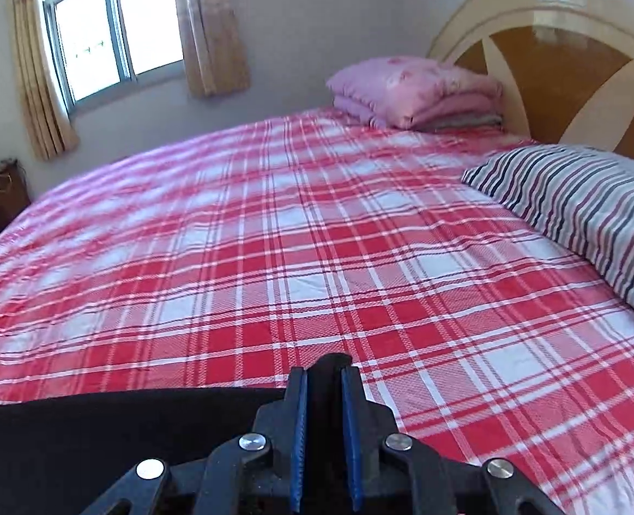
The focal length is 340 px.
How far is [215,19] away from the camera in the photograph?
4.982 ft

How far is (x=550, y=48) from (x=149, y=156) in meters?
1.37

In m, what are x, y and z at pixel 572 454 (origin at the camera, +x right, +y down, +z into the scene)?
(0.186, 0.137, 0.157)

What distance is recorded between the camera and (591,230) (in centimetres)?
33.8

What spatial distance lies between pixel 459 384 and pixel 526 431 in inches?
2.98

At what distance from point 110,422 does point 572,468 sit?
302 millimetres

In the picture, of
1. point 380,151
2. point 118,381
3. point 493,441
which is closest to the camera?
point 493,441

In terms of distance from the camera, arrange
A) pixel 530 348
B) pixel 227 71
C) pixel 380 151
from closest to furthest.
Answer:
1. pixel 530 348
2. pixel 380 151
3. pixel 227 71

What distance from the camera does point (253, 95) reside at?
1.89 m

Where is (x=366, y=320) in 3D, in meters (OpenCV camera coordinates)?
(0.052, 0.066, 0.348)

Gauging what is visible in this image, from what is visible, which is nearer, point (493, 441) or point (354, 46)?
point (493, 441)

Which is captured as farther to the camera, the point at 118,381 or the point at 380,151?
the point at 380,151

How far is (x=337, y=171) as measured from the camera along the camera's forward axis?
0.69 m

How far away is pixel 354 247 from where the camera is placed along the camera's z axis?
1.506ft

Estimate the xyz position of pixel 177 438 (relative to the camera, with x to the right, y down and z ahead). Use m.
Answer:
(-0.071, 0.090, 0.141)

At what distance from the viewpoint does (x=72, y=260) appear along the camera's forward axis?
555 millimetres

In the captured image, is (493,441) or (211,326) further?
(211,326)

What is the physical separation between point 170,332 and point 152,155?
1.00m

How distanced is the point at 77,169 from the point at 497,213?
2.54 metres

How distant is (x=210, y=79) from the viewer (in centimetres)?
170.3

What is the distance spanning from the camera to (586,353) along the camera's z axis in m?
0.24

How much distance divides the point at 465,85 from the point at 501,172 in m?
0.49

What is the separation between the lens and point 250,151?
907 millimetres
